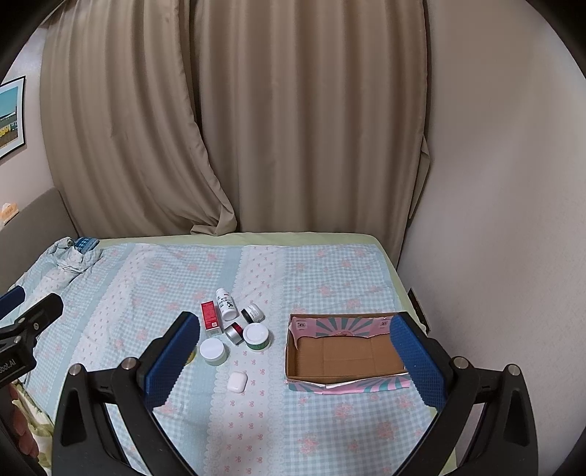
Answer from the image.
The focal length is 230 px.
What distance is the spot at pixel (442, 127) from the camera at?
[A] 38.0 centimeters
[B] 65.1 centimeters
[B]

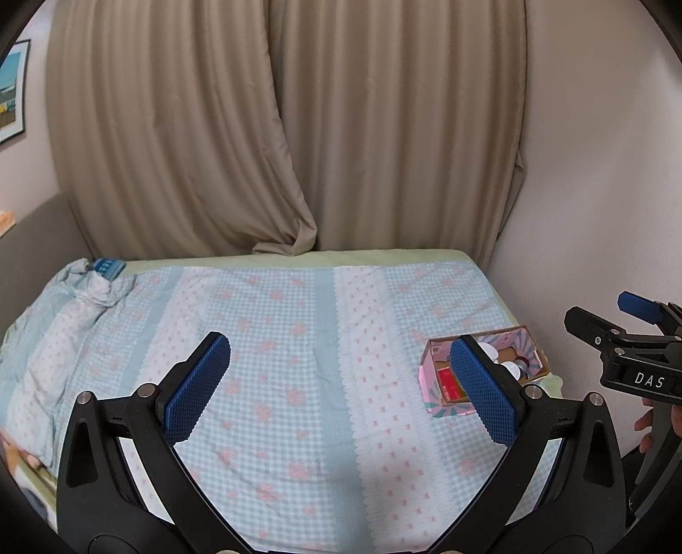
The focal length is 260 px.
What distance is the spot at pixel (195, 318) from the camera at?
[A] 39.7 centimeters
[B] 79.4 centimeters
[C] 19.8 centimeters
[B]

